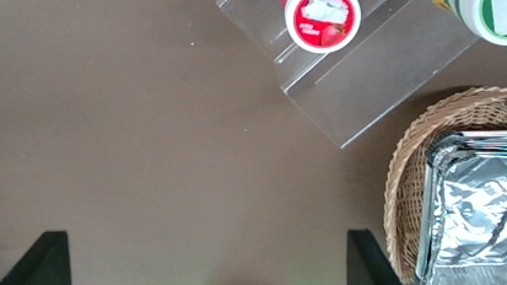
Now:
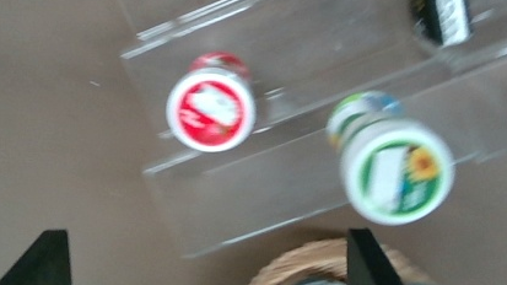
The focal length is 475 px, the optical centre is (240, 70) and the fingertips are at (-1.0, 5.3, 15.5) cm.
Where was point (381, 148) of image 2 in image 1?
out of view
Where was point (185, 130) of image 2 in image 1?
[308, 41]
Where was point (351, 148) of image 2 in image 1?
out of view
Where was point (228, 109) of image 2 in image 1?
[339, 8]
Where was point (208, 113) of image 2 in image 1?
[323, 19]
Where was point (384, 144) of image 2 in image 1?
out of view
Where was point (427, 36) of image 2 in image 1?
out of view
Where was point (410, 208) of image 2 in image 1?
out of view
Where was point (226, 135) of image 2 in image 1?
[344, 31]
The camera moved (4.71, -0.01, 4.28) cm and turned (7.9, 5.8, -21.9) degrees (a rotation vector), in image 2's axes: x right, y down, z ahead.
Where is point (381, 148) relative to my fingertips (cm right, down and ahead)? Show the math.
Match in image 1: out of view, so can't triangulate
Depth ≈ 24.7 cm
Right of the camera = (x − centre x) × depth ÷ focal length = (381 − 240) × 24.7 ÷ 475 = 7.3 cm
Down from the camera = (y − centre y) × depth ÷ focal length = (148 − 70) × 24.7 ÷ 475 = 4.1 cm
From the fingertips = (right, down, depth) − fingertips = (7.3, 4.1, 24.7) − (-1.0, 5.3, 15.5) = (8.3, -1.2, 9.2) cm
Is that point where the fingertips would close? no
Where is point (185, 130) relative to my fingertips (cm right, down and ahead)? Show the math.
Match in image 1: (308, 41)
Lens distortion: small
Corrected for the turn = (308, 41) rotated by (-7.9, -5.8, 21.9) degrees = (254, 123)
Parallax in x = 254 − 185 = 69 px
Pixels from centre = 254 − 240 = 14 px
Depth = (focal length × move right − pixels from centre × move ahead) ÷ parallax = (475 × 4.71 − 14 × 4.28) ÷ 69 = (2237.25 − 59.92) ÷ 69 = 2177.33 ÷ 69 = 31.6 cm
Right of the camera = (x − centre x) × depth ÷ focal length = (185 − 240) × 31.6 ÷ 475 = -3.7 cm
Down from the camera = (y − centre y) × depth ÷ focal length = (130 − 70) × 31.6 ÷ 475 = 4.0 cm
From the fingertips = (right, down, depth) − fingertips = (-3.7, 4.0, 31.6) − (-1.0, 5.3, 15.5) = (-2.7, -1.3, 16.1) cm
Is that point where the fingertips would close? no
